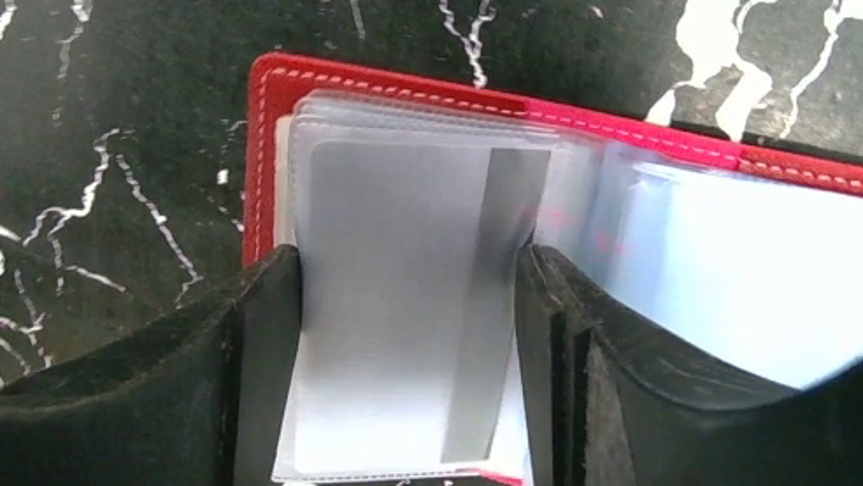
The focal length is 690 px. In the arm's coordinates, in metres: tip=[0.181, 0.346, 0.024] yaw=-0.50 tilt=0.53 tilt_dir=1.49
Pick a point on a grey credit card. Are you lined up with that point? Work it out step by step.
Grey credit card: at (393, 281)
Spot straight below the gripper: (409, 258)
Offset right in the picture ≈ -0.002 m
Offset up in the picture ≈ -0.006 m
Picture right, in the arm's axes = (cos(yaw), sin(yaw)) = (cos(-0.50), sin(-0.50)) = (0.878, -0.479)
Picture up, in the arm's axes = (-sin(yaw), cos(yaw)) = (0.479, 0.878)
Move = offset right × picture right + offset up × picture up = -0.002 × (0.878, -0.479) + (-0.006) × (0.479, 0.878) = (-0.005, -0.004) m
Goal = tip + move = (0.181, 0.346) + (-0.005, -0.004) = (0.176, 0.342) m
Length of the move = √((-0.005)² + (-0.004)²) = 0.006 m
Lined up (within 0.02 m)? 0.006 < 0.02, so yes
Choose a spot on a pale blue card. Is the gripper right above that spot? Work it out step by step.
Pale blue card: at (795, 281)
Spot straight below the gripper: (409, 258)
Offset right in the picture ≈ 0.080 m
Offset up in the picture ≈ -0.001 m
Picture right, in the arm's axes = (cos(yaw), sin(yaw)) = (cos(-0.50), sin(-0.50)) = (0.878, -0.479)
Picture up, in the arm's axes = (-sin(yaw), cos(yaw)) = (0.479, 0.878)
Move = offset right × picture right + offset up × picture up = 0.080 × (0.878, -0.479) + (-0.001) × (0.479, 0.878) = (0.070, -0.039) m
Goal = tip + move = (0.181, 0.346) + (0.070, -0.039) = (0.251, 0.307) m
Length of the move = √(0.070² + (-0.039)²) = 0.080 m
Lined up (within 0.02 m)? 0.080 ≥ 0.02, so no
